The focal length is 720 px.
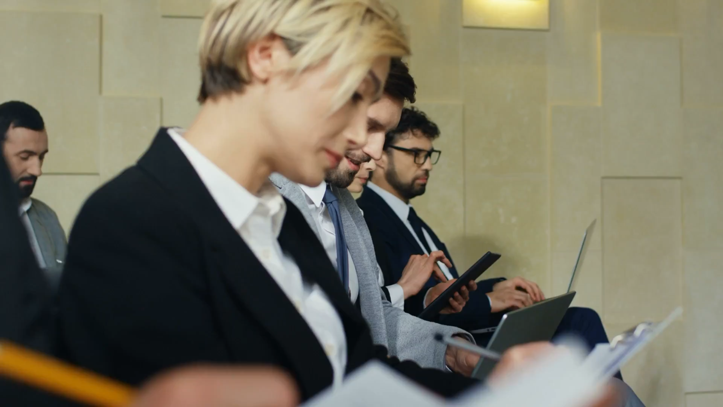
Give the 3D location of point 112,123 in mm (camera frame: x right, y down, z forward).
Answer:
(-1183, -379, 3436)

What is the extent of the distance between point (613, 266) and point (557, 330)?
153 cm

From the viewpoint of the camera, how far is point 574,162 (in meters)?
4.07

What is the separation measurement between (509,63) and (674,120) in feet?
3.50

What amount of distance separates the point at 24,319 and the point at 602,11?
4009mm

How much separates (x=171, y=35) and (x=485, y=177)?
1.80 m

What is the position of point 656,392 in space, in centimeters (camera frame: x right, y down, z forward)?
(172, 110, 422)

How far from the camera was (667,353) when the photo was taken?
4.23 metres

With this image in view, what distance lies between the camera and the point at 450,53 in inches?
155

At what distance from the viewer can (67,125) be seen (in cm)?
341

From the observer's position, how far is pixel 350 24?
1015mm

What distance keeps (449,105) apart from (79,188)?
75.6 inches

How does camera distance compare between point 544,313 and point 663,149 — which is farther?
point 663,149

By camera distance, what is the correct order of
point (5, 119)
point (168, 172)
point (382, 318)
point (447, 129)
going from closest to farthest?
point (168, 172) < point (382, 318) < point (5, 119) < point (447, 129)

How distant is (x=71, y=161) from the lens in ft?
11.2

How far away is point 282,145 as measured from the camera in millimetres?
1034

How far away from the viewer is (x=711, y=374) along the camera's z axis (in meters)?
4.25

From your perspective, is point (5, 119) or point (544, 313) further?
point (5, 119)

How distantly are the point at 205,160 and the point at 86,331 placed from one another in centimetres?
30

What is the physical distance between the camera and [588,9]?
162 inches

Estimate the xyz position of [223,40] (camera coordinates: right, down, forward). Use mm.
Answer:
(-201, -237, 1046)

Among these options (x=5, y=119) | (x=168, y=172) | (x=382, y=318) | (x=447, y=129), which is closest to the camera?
(x=168, y=172)
